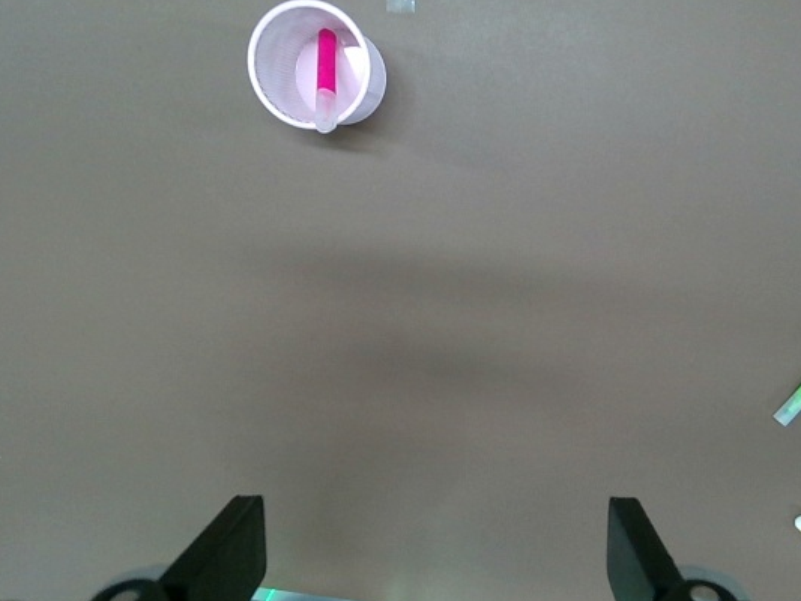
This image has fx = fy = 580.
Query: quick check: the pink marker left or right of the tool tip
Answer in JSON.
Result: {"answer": "left"}
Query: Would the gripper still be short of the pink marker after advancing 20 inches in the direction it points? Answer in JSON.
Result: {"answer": false}
